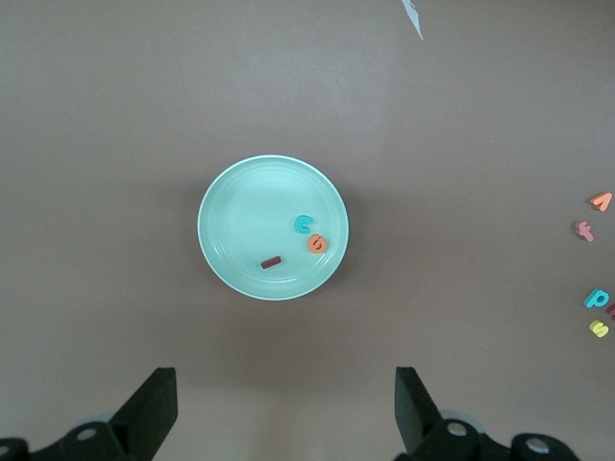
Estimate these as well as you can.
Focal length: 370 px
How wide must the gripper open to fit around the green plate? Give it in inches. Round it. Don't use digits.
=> Eight inches
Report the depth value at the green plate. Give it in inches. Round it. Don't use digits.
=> Twenty inches
